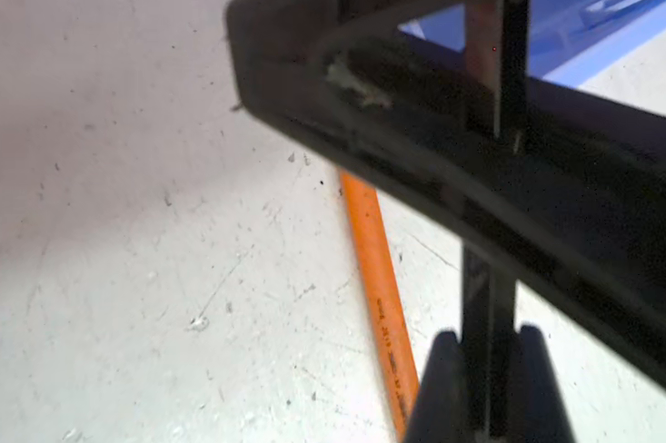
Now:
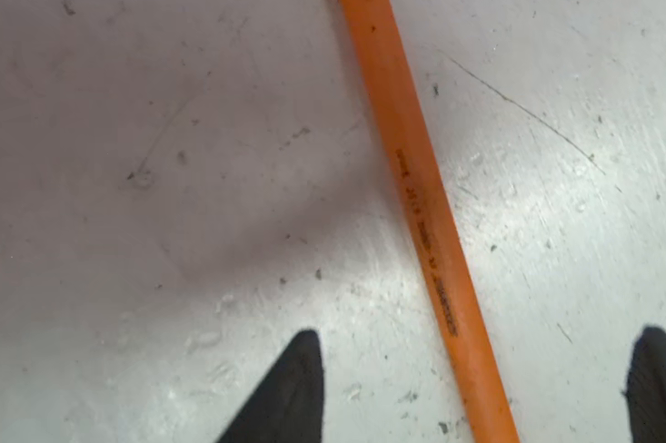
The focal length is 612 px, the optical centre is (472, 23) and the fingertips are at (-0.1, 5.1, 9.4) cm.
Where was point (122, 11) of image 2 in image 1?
[201, 203]
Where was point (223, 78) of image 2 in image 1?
[262, 249]
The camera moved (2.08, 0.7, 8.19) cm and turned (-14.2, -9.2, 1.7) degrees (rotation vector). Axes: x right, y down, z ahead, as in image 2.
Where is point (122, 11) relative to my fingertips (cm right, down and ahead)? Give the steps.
Match in image 1: (201, 203)
Lens distortion: small
Corrected for the turn = (201, 203) rotated by (14.2, 9.2, -1.7) degrees = (323, 47)
Parallax in x = 323 - 122 = 201 px
Pixels from centre = 323 - 472 = -149 px
Depth = (focal length * move right - pixels from centre * move ahead) / parallax = (612 * 2.08 - (-149) * 8.19) / 201 = (1272.96 - (-1220.31)) / 201 = 2493.27 / 201 = 12.4 cm
Right of the camera = (x - centre x) * depth / focal length = (122 - 472) * 12.4 / 612 = -7.1 cm
Down from the camera = (y - centre y) * depth / focal length = (11 - 23) * 12.4 / 612 = -0.2 cm
Offset = (right, down, depth) - fingertips = (-7.1, -0.2, 12.4) - (-0.1, 5.1, 9.4) = (-7.0, -5.3, 3.0) cm
Is that point where the fingertips would close? no
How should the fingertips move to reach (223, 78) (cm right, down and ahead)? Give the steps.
Match in image 1: (262, 249)
Lens distortion: small
Corrected for the turn = (262, 249) rotated by (14.2, 9.2, -1.7) degrees = (380, 87)
Parallax in x = 380 - 223 = 157 px
Pixels from centre = 380 - 472 = -92 px
Depth = (focal length * move right - pixels from centre * move ahead) / parallax = (612 * 2.08 - (-92) * 8.19) / 157 = (1272.96 - (-753.48)) / 157 = 2026.44 / 157 = 12.9 cm
Right of the camera = (x - centre x) * depth / focal length = (223 - 472) * 12.9 / 612 = -5.2 cm
Down from the camera = (y - centre y) * depth / focal length = (78 - 23) * 12.9 / 612 = 1.2 cm
Offset = (right, down, depth) - fingertips = (-5.2, 1.2, 12.9) - (-0.1, 5.1, 9.4) = (-5.1, -3.9, 3.5) cm
Is that point where the fingertips would close? no
